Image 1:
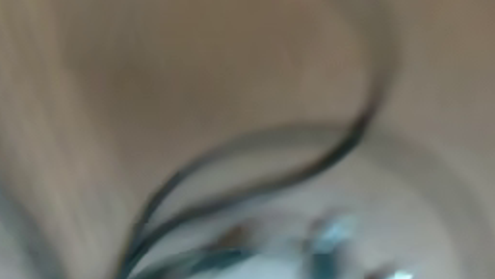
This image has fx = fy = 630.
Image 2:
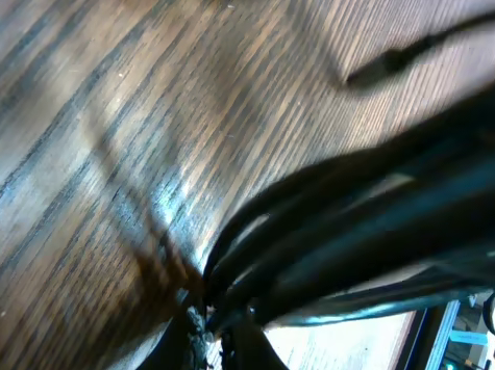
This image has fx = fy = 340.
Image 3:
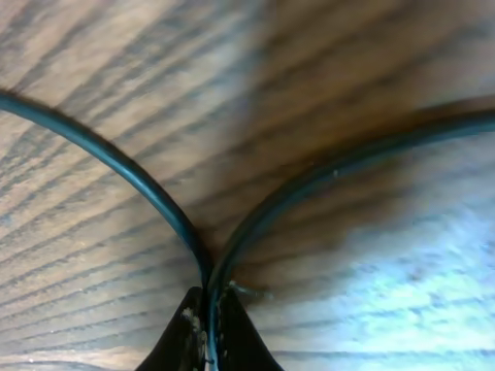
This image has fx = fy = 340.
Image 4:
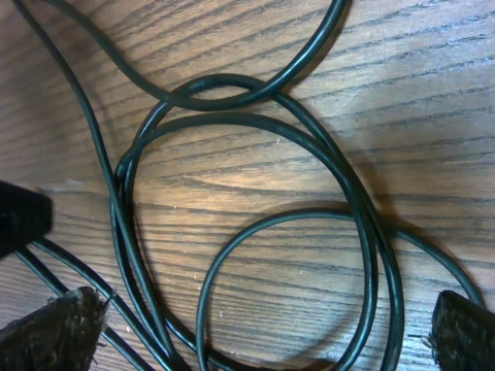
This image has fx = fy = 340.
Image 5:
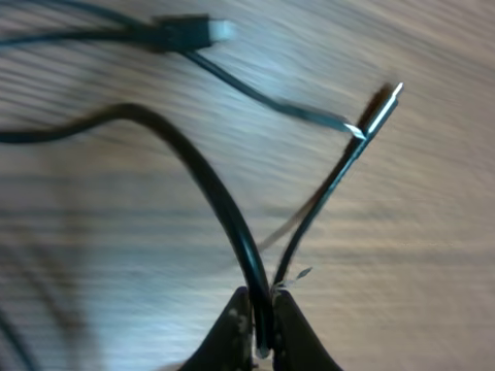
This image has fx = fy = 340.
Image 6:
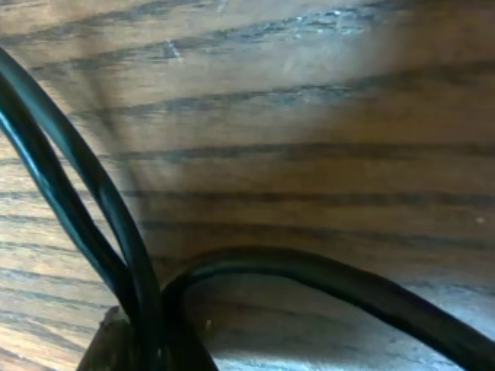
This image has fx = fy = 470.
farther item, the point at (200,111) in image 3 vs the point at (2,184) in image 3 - The point at (2,184) in image 3.
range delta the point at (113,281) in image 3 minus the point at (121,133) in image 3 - 2.3 cm.
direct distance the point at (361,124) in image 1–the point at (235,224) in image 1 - 8.6 cm.
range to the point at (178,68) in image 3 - 7.1 cm.
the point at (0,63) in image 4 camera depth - 20.7 cm.
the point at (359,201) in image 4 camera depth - 12.1 cm.
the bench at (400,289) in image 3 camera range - 8.2 cm.
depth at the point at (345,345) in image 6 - 8.6 cm.
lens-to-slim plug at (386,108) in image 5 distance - 17.4 cm.
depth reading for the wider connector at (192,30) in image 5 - 14.7 cm.
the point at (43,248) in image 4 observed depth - 20.8 cm.
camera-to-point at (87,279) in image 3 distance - 10.7 cm.
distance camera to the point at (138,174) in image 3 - 8.4 cm.
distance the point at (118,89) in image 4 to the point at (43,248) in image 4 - 10.9 cm.
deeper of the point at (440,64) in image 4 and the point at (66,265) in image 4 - The point at (66,265) in image 4.
